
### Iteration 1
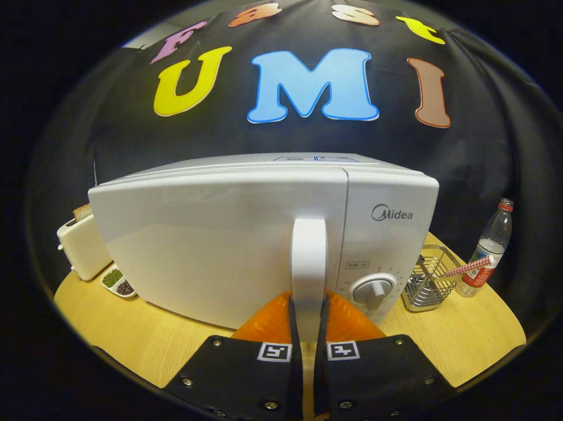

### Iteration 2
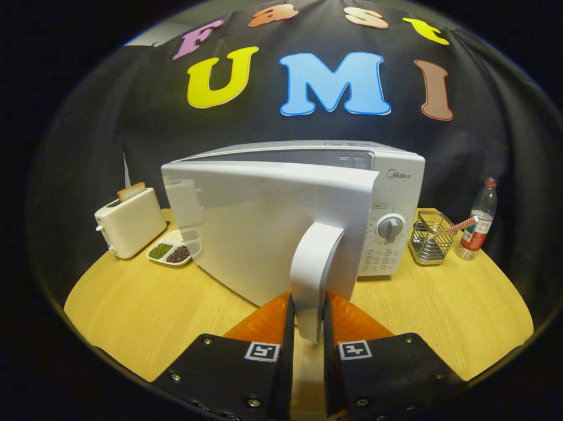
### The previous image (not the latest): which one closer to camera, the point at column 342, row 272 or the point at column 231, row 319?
Looks like the point at column 342, row 272.

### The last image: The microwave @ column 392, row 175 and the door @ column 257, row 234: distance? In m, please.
They're about 0.172 meters apart.

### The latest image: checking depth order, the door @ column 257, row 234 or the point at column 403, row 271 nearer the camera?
The door @ column 257, row 234 is nearer.

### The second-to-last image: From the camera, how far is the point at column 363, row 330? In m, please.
Around 0.076 meters.

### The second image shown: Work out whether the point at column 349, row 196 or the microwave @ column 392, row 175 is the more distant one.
The microwave @ column 392, row 175 is further away.

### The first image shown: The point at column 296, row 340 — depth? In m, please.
0.076 meters or so.

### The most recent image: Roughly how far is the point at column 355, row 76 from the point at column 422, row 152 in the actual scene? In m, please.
They're about 0.368 meters apart.

